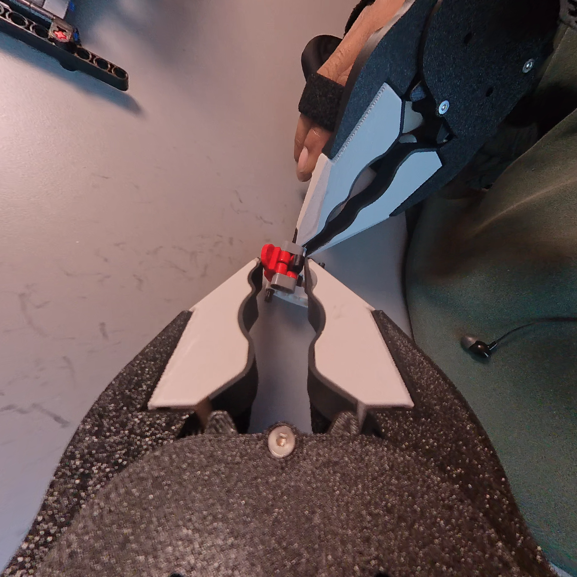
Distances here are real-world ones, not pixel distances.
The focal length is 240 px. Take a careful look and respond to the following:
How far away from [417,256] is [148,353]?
0.252 meters

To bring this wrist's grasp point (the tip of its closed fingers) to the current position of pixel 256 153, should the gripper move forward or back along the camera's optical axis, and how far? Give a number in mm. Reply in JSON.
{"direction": "forward", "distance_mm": 35}

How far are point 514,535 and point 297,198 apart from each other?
0.200 metres

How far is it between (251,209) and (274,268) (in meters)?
0.058

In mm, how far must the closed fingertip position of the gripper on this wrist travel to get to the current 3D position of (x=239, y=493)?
120

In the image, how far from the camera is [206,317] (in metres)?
0.092

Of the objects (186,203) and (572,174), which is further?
(572,174)

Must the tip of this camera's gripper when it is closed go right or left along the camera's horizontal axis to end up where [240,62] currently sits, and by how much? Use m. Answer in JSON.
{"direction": "left", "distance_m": 0.039}

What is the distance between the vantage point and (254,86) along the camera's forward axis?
0.663 feet

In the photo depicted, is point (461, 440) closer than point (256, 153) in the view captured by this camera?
Yes

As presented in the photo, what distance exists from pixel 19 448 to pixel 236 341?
9.7 centimetres

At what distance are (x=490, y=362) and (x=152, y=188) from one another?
27.2 centimetres

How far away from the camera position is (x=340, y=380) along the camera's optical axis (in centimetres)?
6.9

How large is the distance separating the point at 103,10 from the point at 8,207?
0.141m

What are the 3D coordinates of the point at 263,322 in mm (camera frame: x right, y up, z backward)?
(-17, -22, -160)

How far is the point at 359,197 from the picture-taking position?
0.163 metres

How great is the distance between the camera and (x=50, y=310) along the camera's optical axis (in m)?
0.107

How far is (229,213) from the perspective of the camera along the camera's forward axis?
164mm

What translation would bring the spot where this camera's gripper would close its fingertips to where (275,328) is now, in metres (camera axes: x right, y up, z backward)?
(-0.009, -0.042, -0.011)

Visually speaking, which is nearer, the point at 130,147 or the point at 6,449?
the point at 6,449

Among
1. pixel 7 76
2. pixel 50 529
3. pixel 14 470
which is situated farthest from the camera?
pixel 7 76

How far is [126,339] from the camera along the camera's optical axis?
11.9 cm

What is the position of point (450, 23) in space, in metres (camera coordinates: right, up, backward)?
(0.069, 0.113, -0.104)

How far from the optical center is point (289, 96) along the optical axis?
0.222m

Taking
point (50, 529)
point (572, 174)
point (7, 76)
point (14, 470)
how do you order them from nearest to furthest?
1. point (50, 529)
2. point (14, 470)
3. point (7, 76)
4. point (572, 174)

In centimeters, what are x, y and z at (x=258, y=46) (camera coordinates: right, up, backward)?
(-2.7, 21.5, -21.5)

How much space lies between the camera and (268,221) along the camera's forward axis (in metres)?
0.180
